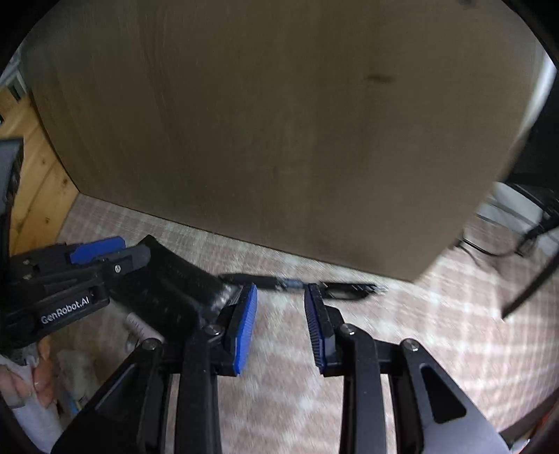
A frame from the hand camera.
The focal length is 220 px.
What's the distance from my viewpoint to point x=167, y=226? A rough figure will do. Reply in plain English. 0.24 m from the camera.
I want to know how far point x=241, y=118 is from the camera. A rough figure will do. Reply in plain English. Estimated at 0.10 m.
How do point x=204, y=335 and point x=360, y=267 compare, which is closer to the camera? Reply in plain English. The closer one is point x=204, y=335.
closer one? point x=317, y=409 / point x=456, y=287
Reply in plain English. Looks like point x=317, y=409.
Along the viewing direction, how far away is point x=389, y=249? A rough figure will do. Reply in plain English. It's roughly 0.15 m from the lens.
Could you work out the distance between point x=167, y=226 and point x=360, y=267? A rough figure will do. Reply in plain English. Roughly 0.22 m.
